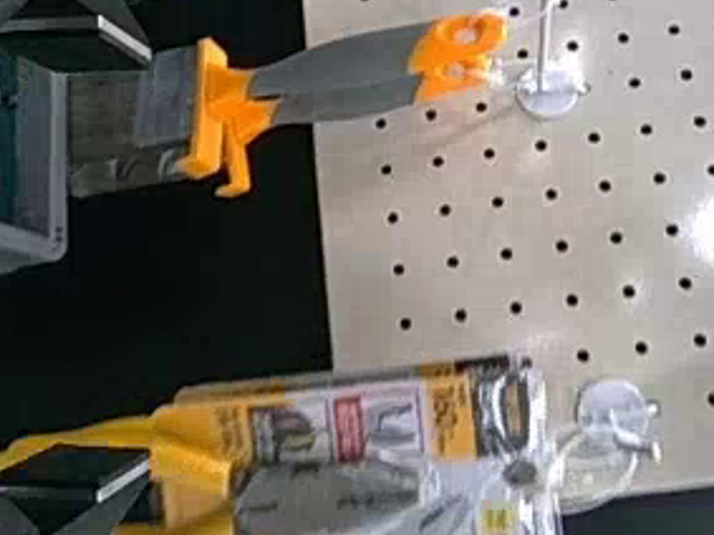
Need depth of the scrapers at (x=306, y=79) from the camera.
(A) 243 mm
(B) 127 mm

A

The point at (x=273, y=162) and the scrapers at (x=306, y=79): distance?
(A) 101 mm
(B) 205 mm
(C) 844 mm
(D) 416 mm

A

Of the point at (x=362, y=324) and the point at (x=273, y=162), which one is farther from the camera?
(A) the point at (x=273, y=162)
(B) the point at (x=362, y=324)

A

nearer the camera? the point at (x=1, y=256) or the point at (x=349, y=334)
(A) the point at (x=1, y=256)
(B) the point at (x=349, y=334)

A

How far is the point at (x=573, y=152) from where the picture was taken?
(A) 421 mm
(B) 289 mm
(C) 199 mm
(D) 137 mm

B

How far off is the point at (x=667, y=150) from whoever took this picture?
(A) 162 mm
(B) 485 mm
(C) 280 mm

C

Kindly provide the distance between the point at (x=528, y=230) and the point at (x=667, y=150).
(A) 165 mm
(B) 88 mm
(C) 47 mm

B

